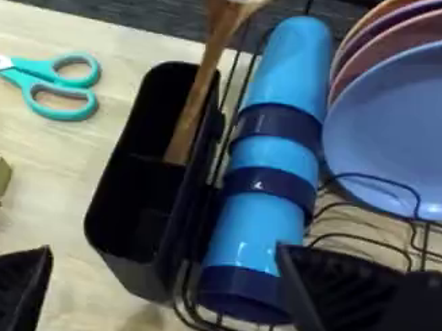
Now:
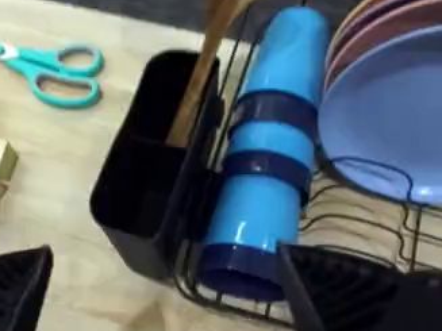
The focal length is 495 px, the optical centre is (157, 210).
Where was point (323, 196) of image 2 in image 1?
[328, 213]
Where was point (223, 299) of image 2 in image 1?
[224, 321]
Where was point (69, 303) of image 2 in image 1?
[62, 325]
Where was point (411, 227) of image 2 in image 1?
[419, 246]
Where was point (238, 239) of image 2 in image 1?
[239, 261]
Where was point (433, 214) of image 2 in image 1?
[441, 232]
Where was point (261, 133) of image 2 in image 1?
[263, 148]
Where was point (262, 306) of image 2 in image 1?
[265, 328]
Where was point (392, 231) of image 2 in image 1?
[399, 250]
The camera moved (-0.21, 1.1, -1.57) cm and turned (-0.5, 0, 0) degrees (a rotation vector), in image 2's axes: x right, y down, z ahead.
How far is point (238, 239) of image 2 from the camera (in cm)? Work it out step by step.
Match in image 1: (239, 261)
Lens distortion: small
Corrected for the turn = (239, 261) rotated by (0.5, 0, 0) degrees = (239, 257)
Shift in y = 257 - 239 = 18 px
Pixels from centre = 257 - 210 = 47 px
Depth = (focal length * move down - pixels from centre * move ahead) / shift = (495 * 1.1 - 47 * (-1.57)) / 18 = (544.5 - (-73.79)) / 18 = 618.29 / 18 = 34.3 cm
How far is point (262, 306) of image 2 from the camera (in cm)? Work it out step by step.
Match in image 1: (265, 328)
Lens distortion: small
Corrected for the turn = (265, 328) rotated by (0.5, 0, 0) degrees = (265, 323)
Shift in y = 323 - 306 = 17 px
Pixels from centre = 323 - 210 = 113 px
Depth = (focal length * move down - pixels from centre * move ahead) / shift = (495 * 1.1 - 113 * (-1.57)) / 17 = (544.5 - (-177.41)) / 17 = 721.91 / 17 = 42.5 cm
